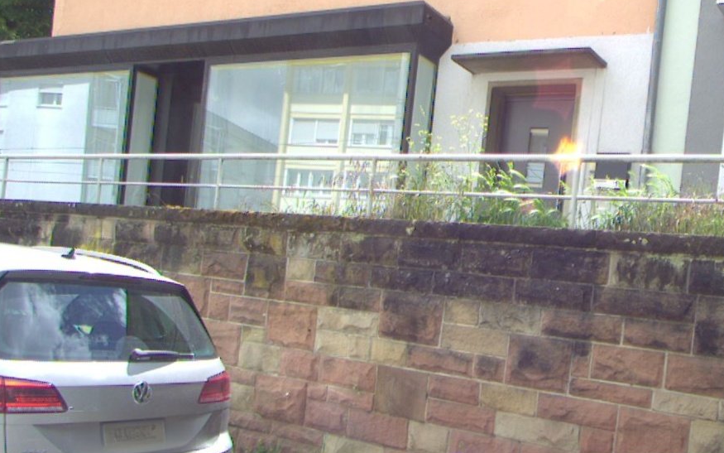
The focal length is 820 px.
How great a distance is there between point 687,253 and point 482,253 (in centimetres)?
127

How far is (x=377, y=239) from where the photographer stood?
5.49 metres

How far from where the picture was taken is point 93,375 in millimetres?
4035

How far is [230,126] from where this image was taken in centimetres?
1198

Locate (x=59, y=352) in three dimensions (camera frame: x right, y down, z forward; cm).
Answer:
(-137, 58, 399)

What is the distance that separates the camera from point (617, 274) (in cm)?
442

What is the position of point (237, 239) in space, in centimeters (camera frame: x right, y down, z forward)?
(-91, 12, 640)

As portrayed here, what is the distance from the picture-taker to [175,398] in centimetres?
436

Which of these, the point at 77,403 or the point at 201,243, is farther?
the point at 201,243

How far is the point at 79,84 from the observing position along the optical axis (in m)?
13.8

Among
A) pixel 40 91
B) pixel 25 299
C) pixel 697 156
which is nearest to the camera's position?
pixel 25 299

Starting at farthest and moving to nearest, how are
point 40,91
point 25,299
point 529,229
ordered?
point 40,91 > point 529,229 > point 25,299

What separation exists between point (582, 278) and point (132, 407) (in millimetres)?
2467

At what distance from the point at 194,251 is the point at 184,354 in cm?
220

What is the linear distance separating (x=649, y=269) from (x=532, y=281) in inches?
28.7

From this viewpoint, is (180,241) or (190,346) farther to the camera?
(180,241)

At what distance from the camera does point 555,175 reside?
30.9ft

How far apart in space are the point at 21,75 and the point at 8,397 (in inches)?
464

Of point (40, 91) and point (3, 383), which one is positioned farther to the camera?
point (40, 91)

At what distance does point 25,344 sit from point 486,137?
9.81 feet

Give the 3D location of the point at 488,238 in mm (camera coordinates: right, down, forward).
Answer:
(776, 68, 4950)

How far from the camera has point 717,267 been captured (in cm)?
405

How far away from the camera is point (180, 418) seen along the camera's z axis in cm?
443
